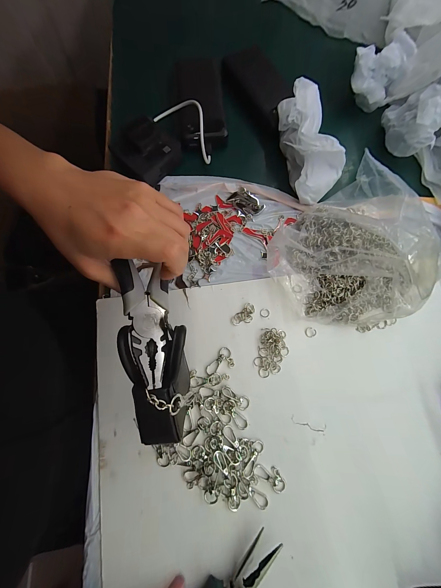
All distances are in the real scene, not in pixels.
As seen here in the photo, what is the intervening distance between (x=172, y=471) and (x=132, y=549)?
0.080m

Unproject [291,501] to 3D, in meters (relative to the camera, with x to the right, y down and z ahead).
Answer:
(0.081, 0.237, 0.257)

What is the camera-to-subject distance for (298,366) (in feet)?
0.947

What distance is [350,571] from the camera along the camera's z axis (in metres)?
0.248

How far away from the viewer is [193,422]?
26.8cm

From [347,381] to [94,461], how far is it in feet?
1.035

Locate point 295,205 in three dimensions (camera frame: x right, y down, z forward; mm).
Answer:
(111, -131, 332)

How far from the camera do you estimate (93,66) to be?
702 mm

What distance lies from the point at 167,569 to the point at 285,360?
25.4 cm

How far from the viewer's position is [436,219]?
0.325m

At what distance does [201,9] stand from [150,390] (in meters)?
0.682

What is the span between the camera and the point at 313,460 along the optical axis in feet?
0.866

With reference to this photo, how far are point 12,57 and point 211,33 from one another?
2.298 feet

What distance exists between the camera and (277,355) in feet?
0.936

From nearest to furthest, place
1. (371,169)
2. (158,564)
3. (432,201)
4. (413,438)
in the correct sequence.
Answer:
(158,564)
(413,438)
(371,169)
(432,201)

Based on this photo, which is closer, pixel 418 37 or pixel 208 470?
pixel 208 470

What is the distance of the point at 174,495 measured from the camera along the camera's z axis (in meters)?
0.253

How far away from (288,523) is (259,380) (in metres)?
0.154

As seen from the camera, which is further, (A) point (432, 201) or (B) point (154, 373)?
(A) point (432, 201)

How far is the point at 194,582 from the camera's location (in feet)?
0.769

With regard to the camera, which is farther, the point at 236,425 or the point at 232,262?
the point at 232,262

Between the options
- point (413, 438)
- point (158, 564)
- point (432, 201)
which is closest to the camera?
point (158, 564)

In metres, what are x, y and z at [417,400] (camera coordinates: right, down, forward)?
(0.244, 0.132, 0.278)
